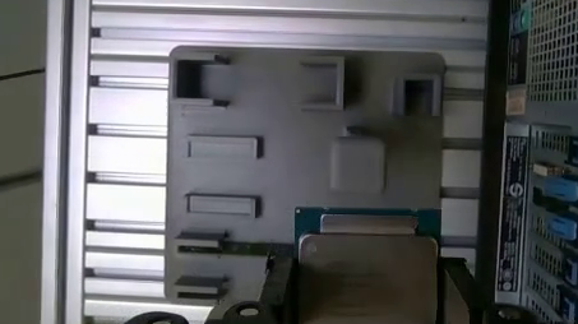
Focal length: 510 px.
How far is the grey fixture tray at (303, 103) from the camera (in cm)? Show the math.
Actual span ≈ 21.7 cm
Opposite edges: (167, 174), (440, 181)
Apparent span = √((440 − 167)² + (181 − 174)²) = 273 px
Depth = focal length × actual span / apparent span = 510 × 21.7 / 273 = 40.5 cm
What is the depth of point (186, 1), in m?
0.407
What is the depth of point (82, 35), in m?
0.410
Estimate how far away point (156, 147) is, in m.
0.411
